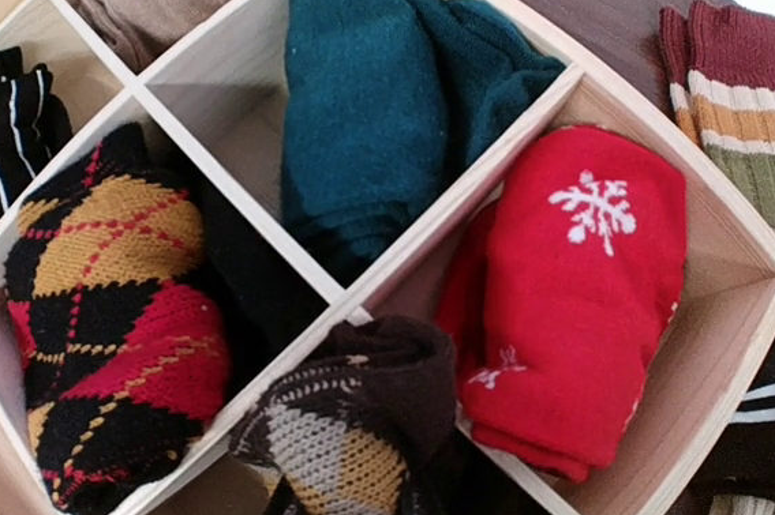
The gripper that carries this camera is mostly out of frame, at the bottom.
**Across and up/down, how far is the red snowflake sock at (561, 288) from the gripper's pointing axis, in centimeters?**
Right 4.3 centimeters / up 4.2 centimeters.

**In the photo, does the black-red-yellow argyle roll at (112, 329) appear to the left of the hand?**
Yep.

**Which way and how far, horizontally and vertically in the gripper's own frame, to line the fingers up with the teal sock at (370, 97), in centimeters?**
Right 0.4 centimeters / up 7.6 centimeters.

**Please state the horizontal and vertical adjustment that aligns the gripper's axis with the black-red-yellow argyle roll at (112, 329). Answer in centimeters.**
Left 5.5 centimeters / up 3.1 centimeters.

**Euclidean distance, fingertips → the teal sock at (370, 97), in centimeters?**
About 9.2 centimeters.

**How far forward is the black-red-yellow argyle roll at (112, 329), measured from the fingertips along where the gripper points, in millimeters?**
About 16 millimeters.

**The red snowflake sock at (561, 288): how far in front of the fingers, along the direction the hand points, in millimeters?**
About 17 millimeters.

